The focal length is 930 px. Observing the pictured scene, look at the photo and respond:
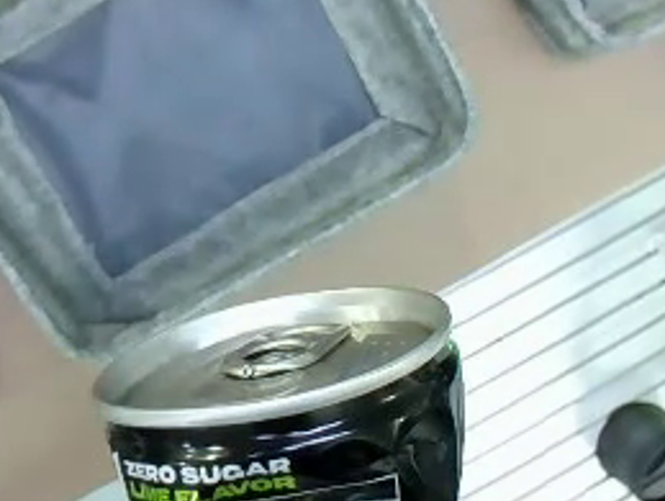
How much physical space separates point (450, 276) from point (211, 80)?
0.680 feet

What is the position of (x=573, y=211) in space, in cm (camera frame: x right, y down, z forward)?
(17.0, -3.0, 64.4)

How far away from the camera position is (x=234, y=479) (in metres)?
0.107

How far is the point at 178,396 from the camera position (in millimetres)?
111

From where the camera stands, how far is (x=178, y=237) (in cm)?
59.9

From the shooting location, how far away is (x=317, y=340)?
0.121 meters

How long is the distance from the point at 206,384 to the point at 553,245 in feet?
2.355

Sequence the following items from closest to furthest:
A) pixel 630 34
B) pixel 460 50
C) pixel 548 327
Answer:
pixel 630 34 → pixel 460 50 → pixel 548 327

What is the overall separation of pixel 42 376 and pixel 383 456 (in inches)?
21.19

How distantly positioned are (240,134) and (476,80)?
16.1cm

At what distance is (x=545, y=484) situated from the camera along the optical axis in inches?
33.10

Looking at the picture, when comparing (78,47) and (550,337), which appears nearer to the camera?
(78,47)

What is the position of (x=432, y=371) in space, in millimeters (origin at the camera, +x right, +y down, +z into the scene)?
(13, 15, 115)

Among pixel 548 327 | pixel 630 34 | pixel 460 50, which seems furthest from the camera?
pixel 548 327

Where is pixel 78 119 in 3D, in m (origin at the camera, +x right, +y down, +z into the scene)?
(-0.159, -0.086, 0.575)

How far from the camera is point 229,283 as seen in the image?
0.554 metres

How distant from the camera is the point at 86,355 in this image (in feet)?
1.731

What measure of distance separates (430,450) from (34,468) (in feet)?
1.841

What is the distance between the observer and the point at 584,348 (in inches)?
32.42

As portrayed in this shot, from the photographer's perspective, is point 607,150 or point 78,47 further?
point 607,150

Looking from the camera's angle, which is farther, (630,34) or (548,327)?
(548,327)

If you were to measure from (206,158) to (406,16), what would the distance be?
15.6cm

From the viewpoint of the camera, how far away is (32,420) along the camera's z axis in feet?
1.997
